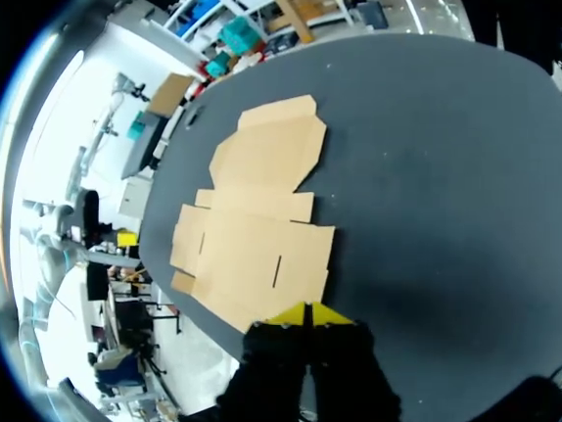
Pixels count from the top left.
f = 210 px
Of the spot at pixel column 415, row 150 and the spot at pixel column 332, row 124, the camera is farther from the spot at pixel column 332, row 124.
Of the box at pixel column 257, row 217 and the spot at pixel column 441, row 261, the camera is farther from the box at pixel column 257, row 217.
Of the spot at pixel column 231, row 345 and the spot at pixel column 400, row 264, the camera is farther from the spot at pixel column 231, row 345.
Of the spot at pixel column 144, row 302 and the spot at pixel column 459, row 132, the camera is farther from the spot at pixel column 144, row 302.
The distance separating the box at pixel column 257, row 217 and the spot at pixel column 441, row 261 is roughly 25.3 cm.
